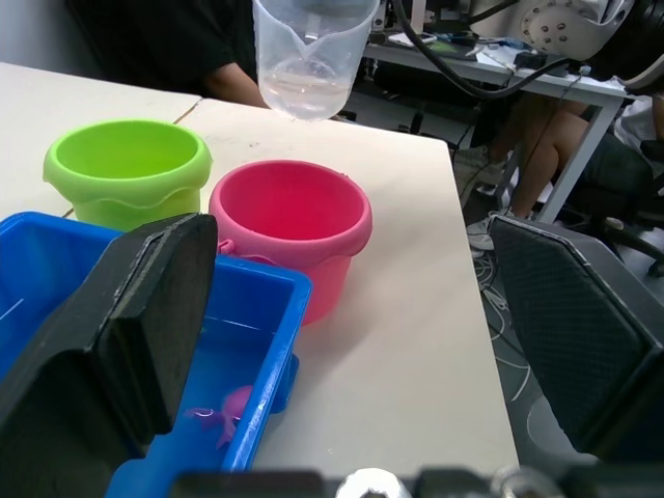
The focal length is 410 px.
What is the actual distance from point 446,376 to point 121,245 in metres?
0.269

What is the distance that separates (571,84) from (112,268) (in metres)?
1.221

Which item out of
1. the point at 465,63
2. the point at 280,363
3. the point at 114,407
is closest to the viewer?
the point at 114,407

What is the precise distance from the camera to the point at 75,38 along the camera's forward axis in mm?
818

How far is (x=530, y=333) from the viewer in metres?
0.082

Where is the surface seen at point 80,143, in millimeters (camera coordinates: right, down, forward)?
(-196, -81, 315)

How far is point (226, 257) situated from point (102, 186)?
0.337 ft

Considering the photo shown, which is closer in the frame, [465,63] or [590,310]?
[590,310]

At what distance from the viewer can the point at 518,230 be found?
8.6 centimetres

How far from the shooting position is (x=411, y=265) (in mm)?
395

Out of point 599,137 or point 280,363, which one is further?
point 599,137

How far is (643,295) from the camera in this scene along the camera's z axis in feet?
0.205

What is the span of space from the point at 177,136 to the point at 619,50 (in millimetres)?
359

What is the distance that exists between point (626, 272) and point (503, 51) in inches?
50.70

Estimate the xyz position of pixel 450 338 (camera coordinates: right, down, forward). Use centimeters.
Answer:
(9.5, 7.2, 32.2)

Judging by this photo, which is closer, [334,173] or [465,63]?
[334,173]

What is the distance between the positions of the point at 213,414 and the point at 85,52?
0.909 m

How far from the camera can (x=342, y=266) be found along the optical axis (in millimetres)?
285

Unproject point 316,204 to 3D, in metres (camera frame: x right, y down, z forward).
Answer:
(-0.012, -0.036, 0.339)

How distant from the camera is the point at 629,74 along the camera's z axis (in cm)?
31.9

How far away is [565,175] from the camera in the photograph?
1.159m

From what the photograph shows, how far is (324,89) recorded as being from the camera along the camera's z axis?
0.329 metres

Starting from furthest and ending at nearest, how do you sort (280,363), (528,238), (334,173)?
(334,173) → (280,363) → (528,238)
